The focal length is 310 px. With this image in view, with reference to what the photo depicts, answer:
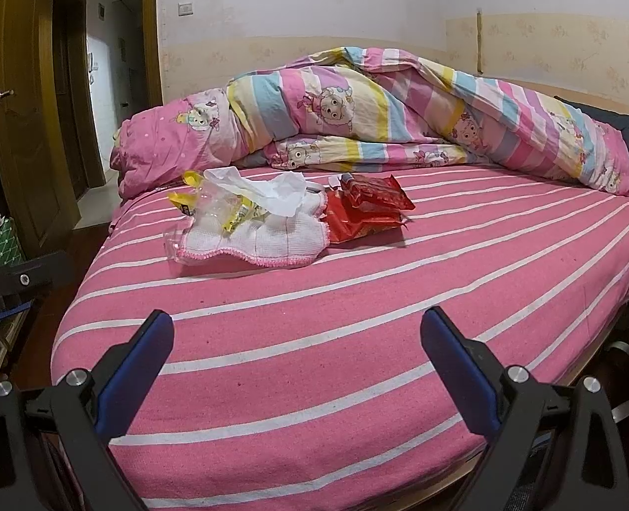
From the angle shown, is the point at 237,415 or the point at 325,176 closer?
the point at 237,415

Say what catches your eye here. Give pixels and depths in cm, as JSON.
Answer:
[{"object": "red wrapper", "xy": [366, 207], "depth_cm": 45.4}, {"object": "yellow wrapper", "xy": [185, 207], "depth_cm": 35.1}]

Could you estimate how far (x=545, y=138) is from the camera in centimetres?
62.3

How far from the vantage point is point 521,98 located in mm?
666

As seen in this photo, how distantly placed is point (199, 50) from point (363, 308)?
1708 mm

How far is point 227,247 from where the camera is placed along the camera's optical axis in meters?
0.35

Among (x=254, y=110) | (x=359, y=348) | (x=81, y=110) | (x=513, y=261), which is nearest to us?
(x=359, y=348)

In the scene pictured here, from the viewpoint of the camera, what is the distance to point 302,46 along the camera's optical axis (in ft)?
4.97

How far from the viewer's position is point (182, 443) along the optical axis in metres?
0.20

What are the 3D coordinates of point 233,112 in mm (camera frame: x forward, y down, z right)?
(670, -346, -195)

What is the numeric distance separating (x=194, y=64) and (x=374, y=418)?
1797 millimetres

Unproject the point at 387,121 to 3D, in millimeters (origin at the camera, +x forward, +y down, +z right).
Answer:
(701, -330, 187)

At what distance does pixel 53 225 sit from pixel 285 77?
60.59 inches

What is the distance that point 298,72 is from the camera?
668mm

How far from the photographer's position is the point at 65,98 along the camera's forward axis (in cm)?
171.1

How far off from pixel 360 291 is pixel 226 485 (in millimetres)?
237

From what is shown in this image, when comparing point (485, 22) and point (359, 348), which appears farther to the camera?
point (485, 22)

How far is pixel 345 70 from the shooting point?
2.297 feet
